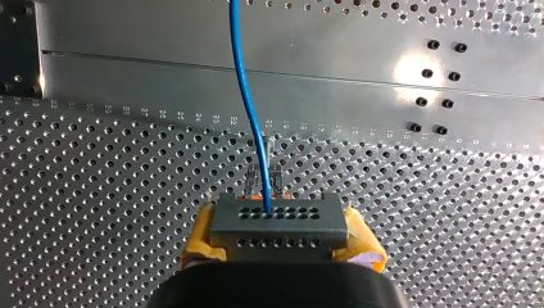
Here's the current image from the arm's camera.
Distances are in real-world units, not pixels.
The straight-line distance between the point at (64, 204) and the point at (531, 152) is 555 millimeters.
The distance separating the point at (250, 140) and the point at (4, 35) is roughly 279 millimeters.
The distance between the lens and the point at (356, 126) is 441 millimeters.
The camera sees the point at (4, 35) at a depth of 402 millimeters.
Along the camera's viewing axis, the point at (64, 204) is 465 millimeters out.
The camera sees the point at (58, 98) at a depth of 427 millimeters.
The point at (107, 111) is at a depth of 432 millimeters.
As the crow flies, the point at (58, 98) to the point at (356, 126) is 333 millimeters.
